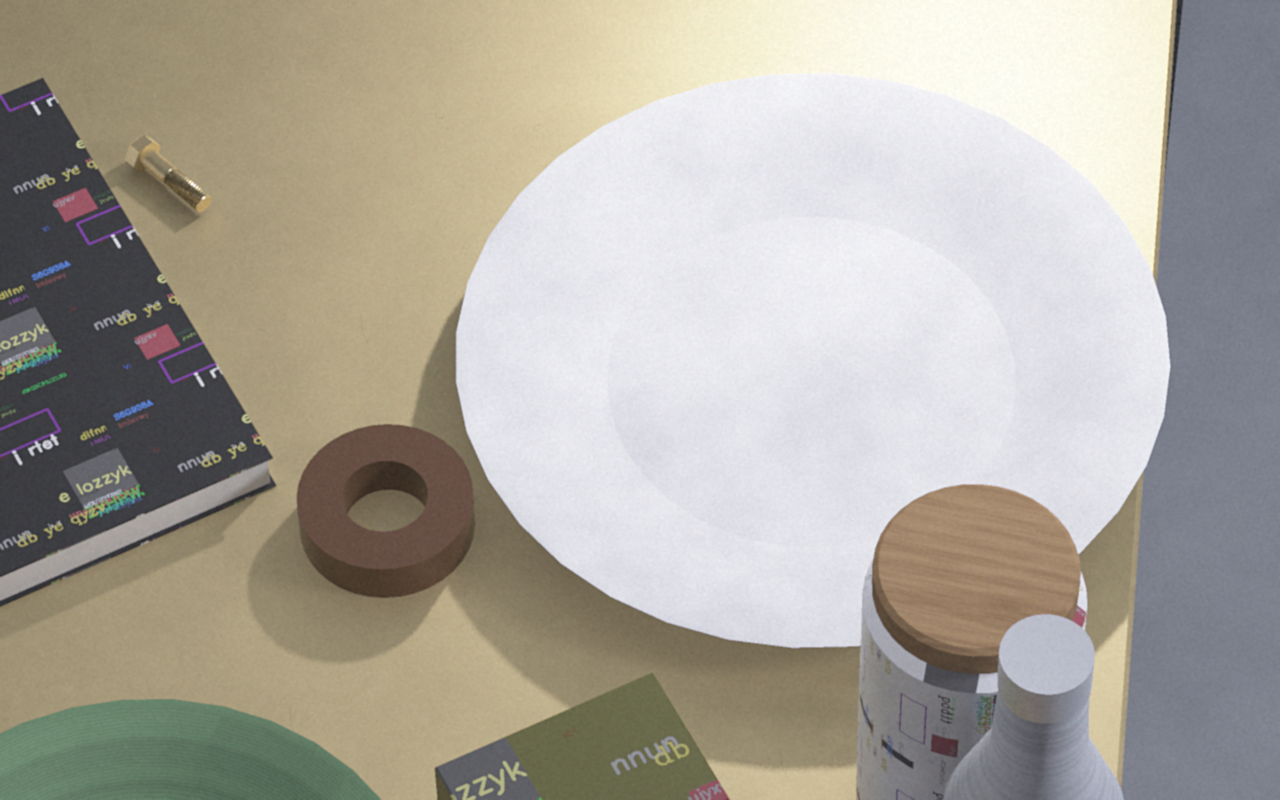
Looking at the bolt at (165, 172) and point (875, 658), the one further back is the bolt at (165, 172).
Judging by eye, the jar at (950, 627) is 1.8 metres from the camera.
Looking at point (1166, 301) and the plate at (801, 344), what sits nearer the lens is the plate at (801, 344).
The distance from the camera to point (628, 369) is 2.0 metres.
The image puts point (563, 394) at a depth of 2.0 metres.
